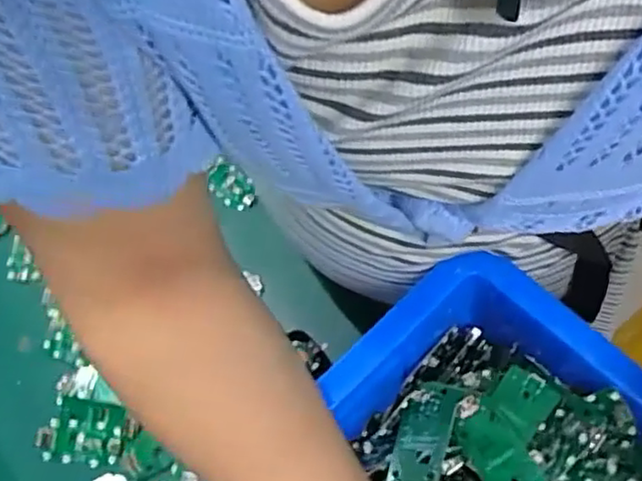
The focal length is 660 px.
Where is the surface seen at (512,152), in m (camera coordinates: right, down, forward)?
(0.070, -0.032, 0.241)

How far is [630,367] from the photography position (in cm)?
35.1

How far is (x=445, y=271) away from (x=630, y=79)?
0.698ft

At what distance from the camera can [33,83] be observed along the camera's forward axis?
0.666 ft

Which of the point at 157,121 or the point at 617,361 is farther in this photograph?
the point at 617,361

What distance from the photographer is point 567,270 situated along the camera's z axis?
0.409 meters

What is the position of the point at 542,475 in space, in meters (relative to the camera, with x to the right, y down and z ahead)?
(0.120, 0.128, 0.341)

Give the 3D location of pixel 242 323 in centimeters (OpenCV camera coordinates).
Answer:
(-3.3, 3.6, 28.7)

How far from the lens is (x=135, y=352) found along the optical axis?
27.3cm

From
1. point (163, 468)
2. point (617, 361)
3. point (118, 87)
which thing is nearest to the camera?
point (118, 87)

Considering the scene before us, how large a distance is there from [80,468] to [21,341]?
0.414 ft

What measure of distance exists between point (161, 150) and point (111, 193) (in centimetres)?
2.2

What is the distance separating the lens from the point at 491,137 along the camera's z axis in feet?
0.774

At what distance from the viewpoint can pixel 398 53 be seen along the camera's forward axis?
0.214 m

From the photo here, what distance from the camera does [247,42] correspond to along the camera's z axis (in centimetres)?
18.8

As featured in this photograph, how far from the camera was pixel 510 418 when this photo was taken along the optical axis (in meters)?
0.356

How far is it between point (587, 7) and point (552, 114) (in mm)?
44

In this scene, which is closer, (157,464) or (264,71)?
(264,71)

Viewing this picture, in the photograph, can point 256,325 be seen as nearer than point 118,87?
No

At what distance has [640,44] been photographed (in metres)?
0.186

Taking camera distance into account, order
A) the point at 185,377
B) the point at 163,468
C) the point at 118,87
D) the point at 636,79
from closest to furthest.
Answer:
the point at 636,79
the point at 118,87
the point at 185,377
the point at 163,468

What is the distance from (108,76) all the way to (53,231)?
0.281ft
